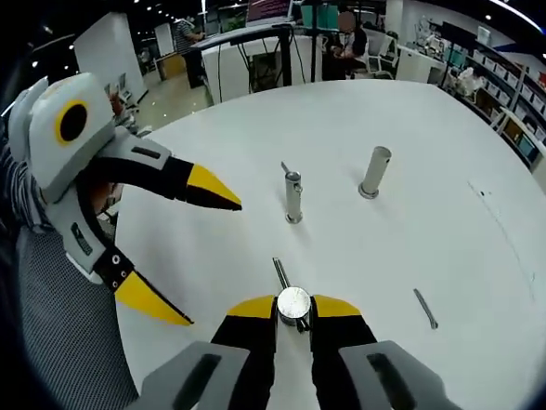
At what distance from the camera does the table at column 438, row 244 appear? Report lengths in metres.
0.169
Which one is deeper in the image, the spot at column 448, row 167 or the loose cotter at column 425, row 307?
spot at column 448, row 167
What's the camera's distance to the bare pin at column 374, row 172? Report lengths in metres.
0.192
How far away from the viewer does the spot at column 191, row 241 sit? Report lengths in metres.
0.209
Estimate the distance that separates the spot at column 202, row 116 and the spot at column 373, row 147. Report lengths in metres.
0.357
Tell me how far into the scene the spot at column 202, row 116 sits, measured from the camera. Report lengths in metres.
0.392
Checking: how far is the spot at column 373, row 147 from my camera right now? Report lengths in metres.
0.277
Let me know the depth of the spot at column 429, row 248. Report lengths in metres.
0.169
